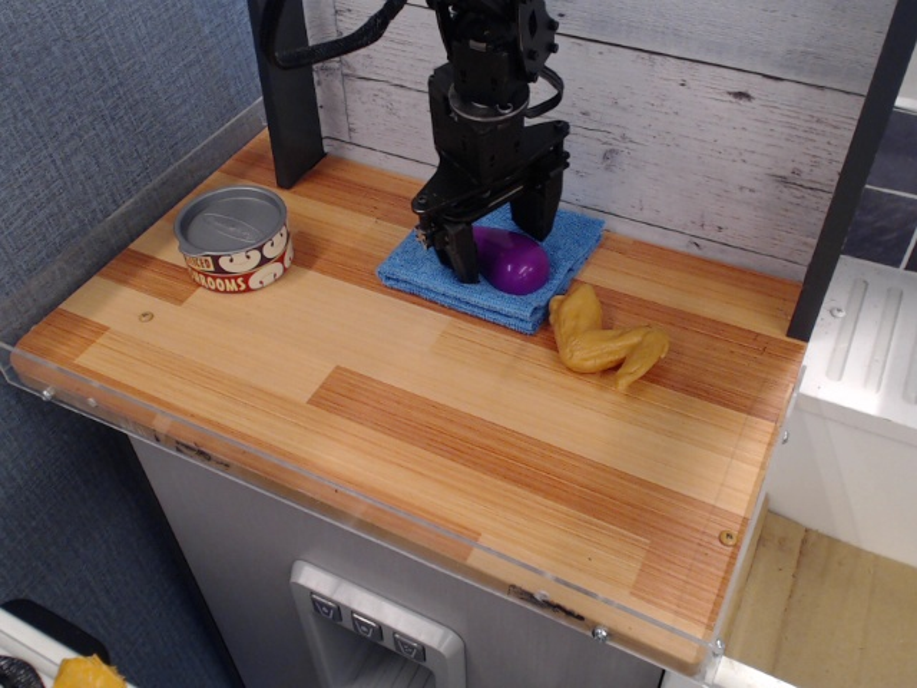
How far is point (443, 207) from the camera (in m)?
0.465
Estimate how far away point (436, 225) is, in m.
0.466
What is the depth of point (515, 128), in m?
0.444
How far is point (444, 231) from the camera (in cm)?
46.5
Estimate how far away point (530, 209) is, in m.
0.517
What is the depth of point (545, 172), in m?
0.487
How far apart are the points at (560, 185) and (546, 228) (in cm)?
3.1
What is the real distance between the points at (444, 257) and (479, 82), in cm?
11.9
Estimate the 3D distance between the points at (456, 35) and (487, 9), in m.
0.031
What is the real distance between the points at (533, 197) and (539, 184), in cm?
1.8
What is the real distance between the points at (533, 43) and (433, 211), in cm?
10.2
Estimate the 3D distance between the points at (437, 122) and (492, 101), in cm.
5.1
